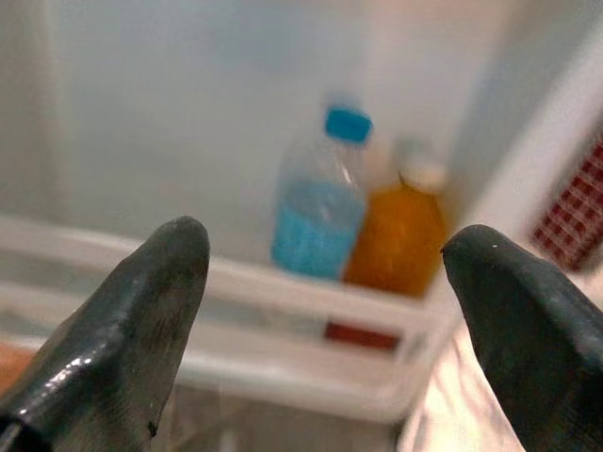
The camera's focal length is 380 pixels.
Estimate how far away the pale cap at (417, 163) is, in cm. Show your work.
True size ~ 4.5 cm
Edges: (399, 142), (441, 190)
Apparent size = sqrt((441 - 399)**2 + (190 - 142)**2) = 64 px
Depth = focal length * true size / apparent size = 380 * 4.5 / 64 = 26.7 cm
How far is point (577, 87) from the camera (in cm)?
18.2
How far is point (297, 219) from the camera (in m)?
0.26
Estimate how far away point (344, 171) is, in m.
0.24
